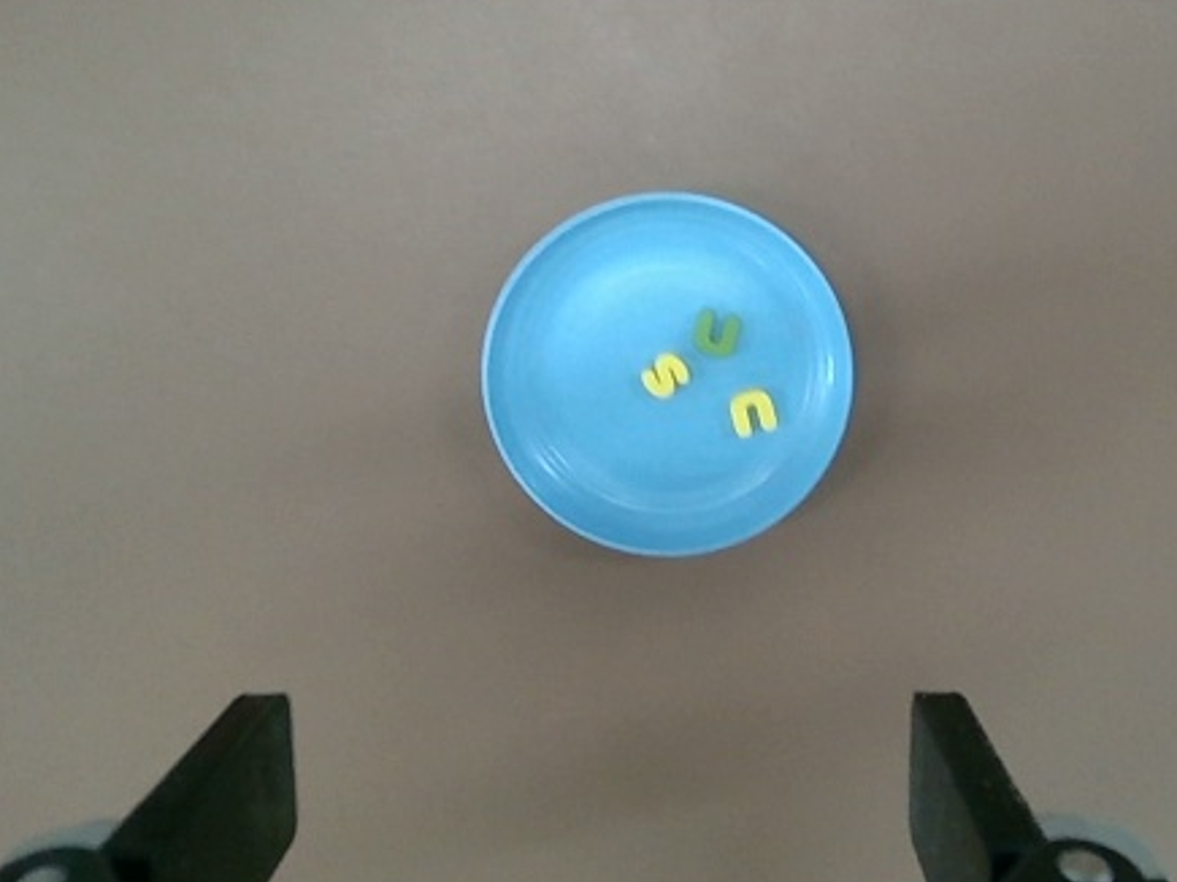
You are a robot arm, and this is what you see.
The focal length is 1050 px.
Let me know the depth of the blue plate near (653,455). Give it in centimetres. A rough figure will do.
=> 58 centimetres, roughly.
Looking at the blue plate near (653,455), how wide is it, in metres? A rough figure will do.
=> Just about 0.20 metres.
